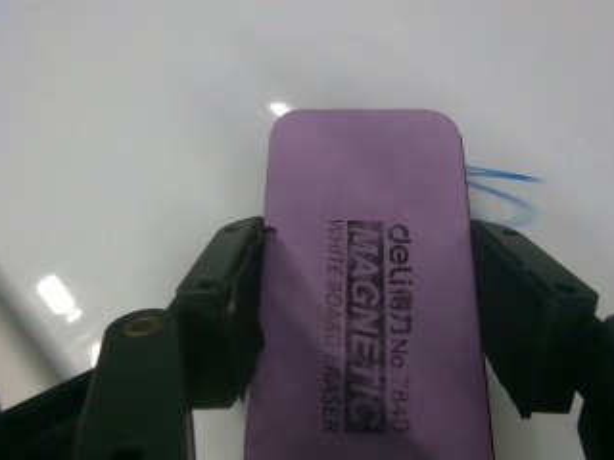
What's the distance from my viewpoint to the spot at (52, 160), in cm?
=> 14.7
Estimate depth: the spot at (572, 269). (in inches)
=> 4.7
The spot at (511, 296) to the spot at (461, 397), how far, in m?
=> 0.021
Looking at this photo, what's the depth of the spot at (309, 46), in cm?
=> 15.6
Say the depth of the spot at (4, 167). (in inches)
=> 5.8
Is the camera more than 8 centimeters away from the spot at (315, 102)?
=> yes
